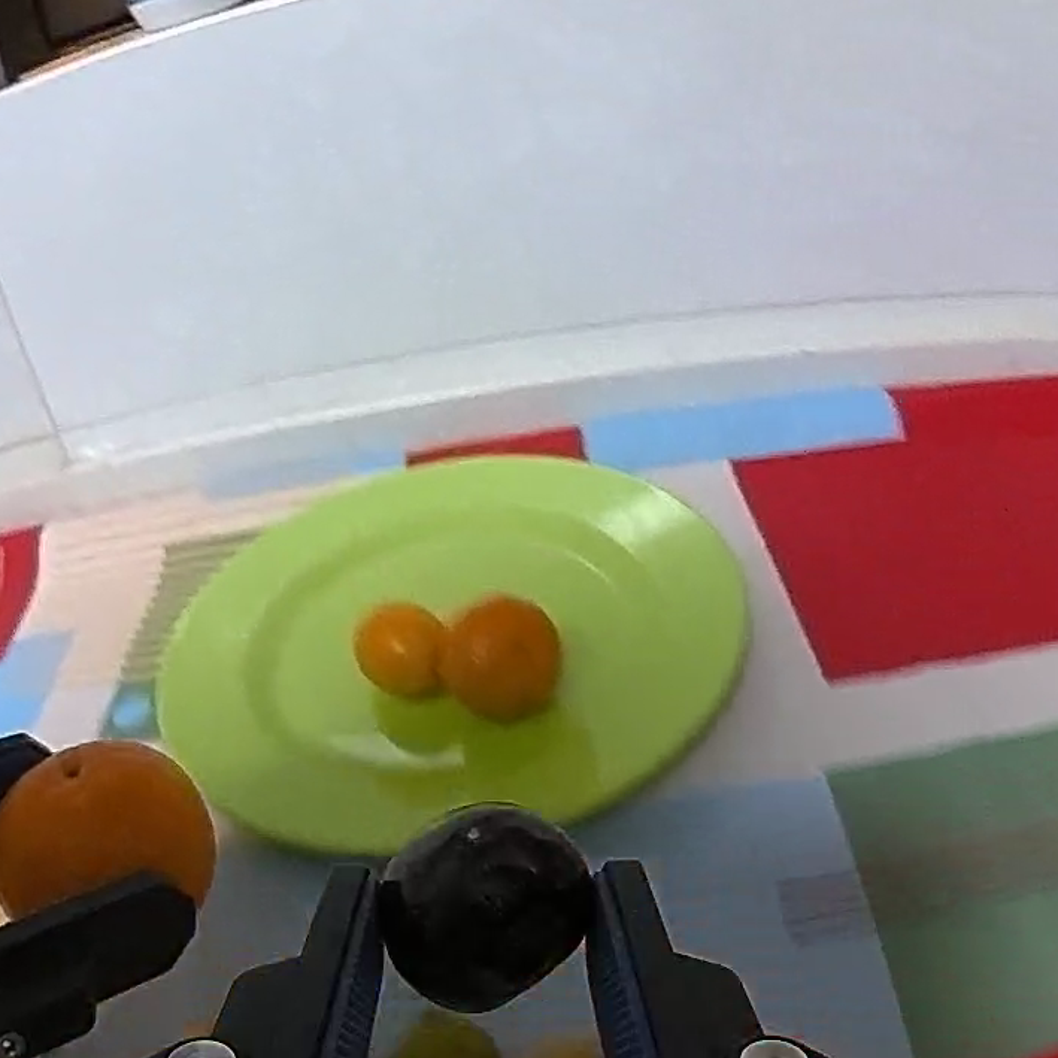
Input: If the arm must approach the small orange at (109, 811) from the side without crossing over the dark plum in the image, should it come from the left or right?
Output: left
Input: If you widened the canvas to add room next to the small orange at (109, 811) on the side away from the dark plum, which edge would you extend, right or left?
Output: left
